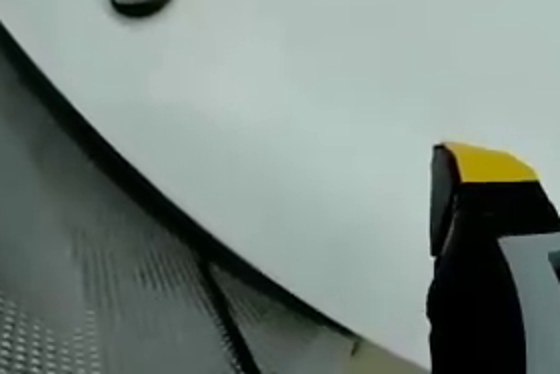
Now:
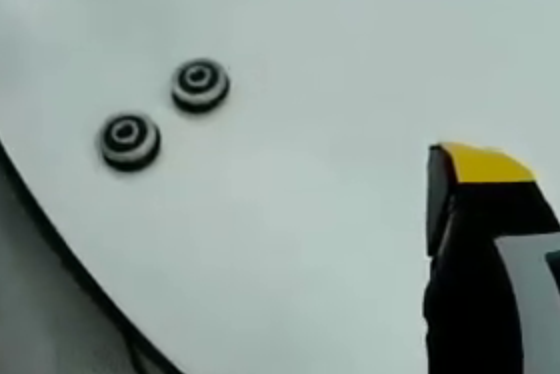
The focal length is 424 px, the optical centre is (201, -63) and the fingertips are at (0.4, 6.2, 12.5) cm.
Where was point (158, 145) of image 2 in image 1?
out of view
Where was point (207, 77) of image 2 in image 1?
out of view
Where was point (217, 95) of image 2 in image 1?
out of view
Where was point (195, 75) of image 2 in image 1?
out of view
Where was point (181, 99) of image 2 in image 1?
out of view
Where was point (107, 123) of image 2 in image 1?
out of view
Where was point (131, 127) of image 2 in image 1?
out of view
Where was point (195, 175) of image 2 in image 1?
[211, 19]
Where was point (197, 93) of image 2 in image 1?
out of view
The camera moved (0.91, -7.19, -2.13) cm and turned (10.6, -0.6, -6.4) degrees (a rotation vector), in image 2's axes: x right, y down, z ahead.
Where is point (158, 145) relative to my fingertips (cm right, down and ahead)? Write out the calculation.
In image 1: out of view, so can't triangulate
Depth: about 26.5 cm
Right of the camera: about -3.0 cm
Down from the camera: about 14.2 cm
From the fingertips = (right, down, depth) - fingertips = (-3.0, 14.2, 26.5) - (0.4, 6.2, 12.5) = (-3.4, 8.0, 14.0) cm
If I closed now, would that point be between the fingertips? no
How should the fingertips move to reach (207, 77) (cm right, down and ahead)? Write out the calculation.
In image 1: out of view, so can't triangulate
Depth: about 29.9 cm
Right of the camera: about 0.4 cm
Down from the camera: about 10.2 cm
From the fingertips = (right, down, depth) - fingertips = (0.4, 10.2, 29.9) - (0.4, 6.2, 12.5) = (0.0, 4.0, 17.4) cm
If I closed now, would that point be between the fingertips? no
